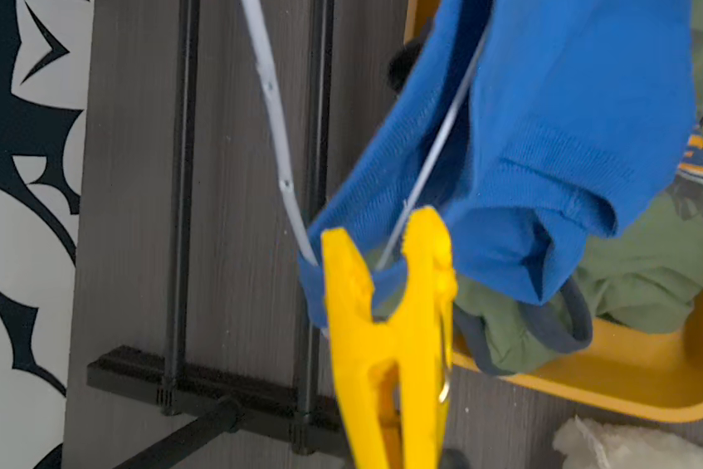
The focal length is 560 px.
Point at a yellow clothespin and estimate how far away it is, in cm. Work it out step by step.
Location: (393, 357)
Endpoints: (341, 415), (447, 408)
Size in the image = √((447 - 341)² + (415 - 408)²) = 106 px
True size ≈ 1.6 cm
Distance from the camera = focal length · true size / size in the image = 560 · 1.6 / 106 = 8.5 cm
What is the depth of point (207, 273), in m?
0.578
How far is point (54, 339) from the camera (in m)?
0.652
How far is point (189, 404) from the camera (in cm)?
53.5
